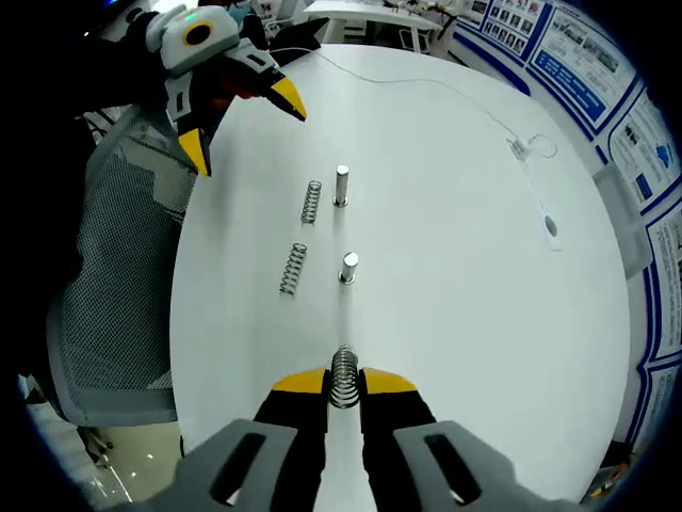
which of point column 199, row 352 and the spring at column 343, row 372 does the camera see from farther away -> Point column 199, row 352 sits farther back.
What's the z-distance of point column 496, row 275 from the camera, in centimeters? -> Approximately 24.2 centimeters.
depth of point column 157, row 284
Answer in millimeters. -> That's 226 millimeters.
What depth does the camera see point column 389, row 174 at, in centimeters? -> The depth is 27.7 centimeters.
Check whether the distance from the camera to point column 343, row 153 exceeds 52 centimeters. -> no
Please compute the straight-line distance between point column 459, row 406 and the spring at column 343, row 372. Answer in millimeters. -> I get 182 millimeters.
